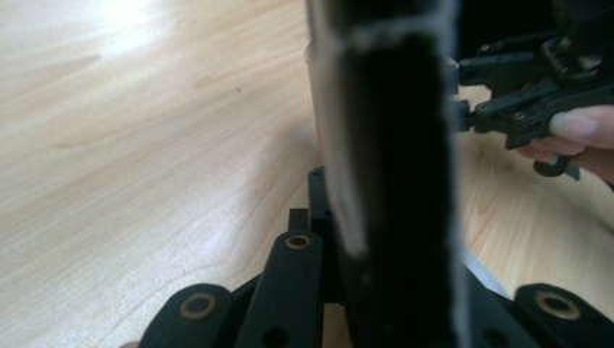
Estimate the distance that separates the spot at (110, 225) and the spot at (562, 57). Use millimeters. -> 293mm or so.
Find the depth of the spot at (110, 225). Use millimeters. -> I'd estimate 163mm.
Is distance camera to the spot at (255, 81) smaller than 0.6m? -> Yep
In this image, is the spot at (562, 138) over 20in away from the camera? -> Nope
